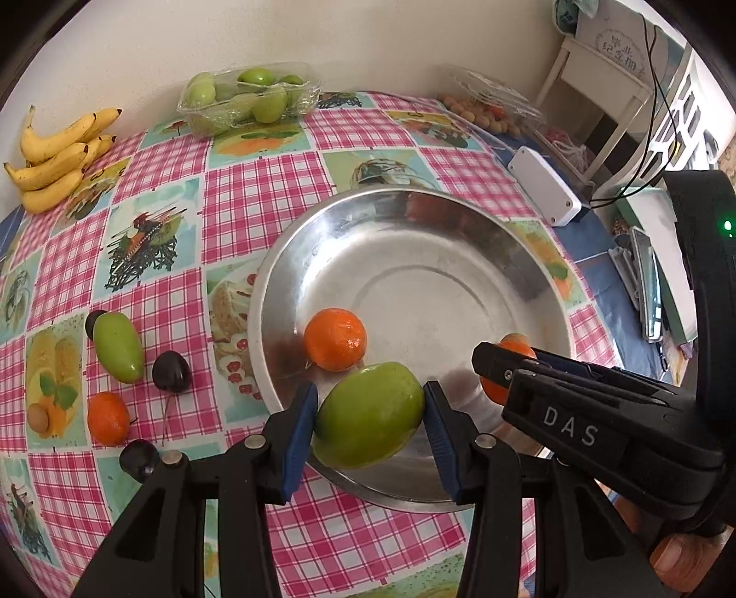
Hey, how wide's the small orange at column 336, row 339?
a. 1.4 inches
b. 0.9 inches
a. 1.4 inches
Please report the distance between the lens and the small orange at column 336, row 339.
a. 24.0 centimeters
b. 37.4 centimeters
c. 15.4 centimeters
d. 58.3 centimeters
c. 15.4 centimeters
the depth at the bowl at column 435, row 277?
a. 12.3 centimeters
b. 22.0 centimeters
b. 22.0 centimeters
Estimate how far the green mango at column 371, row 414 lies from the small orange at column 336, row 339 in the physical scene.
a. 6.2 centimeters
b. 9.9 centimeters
a. 6.2 centimeters
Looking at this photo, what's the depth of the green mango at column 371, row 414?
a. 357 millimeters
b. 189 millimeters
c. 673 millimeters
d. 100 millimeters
d. 100 millimeters
